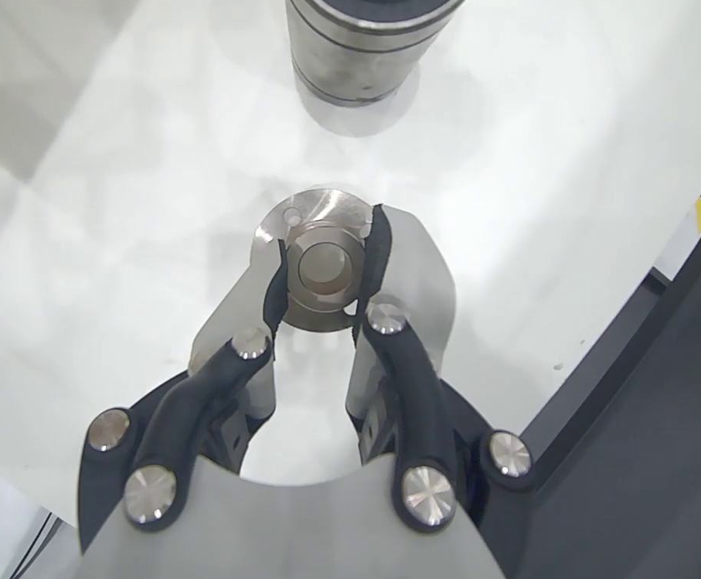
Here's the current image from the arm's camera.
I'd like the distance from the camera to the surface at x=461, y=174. 15.7 centimetres.
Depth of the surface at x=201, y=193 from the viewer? I'd estimate 14.8 centimetres.
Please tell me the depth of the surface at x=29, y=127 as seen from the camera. It's about 13.4 centimetres away.
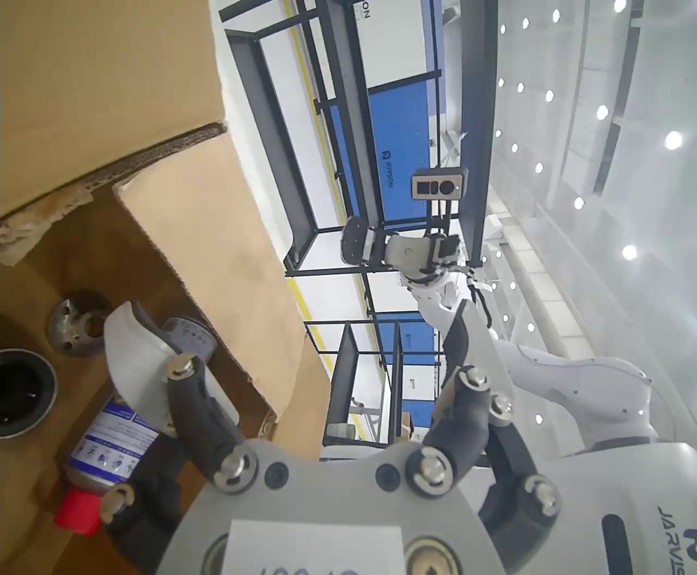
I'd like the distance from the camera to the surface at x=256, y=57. 86.3 centimetres.
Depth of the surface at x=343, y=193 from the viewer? I'd estimate 320.0 centimetres.
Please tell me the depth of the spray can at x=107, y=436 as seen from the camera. It's about 18.5 centimetres away.
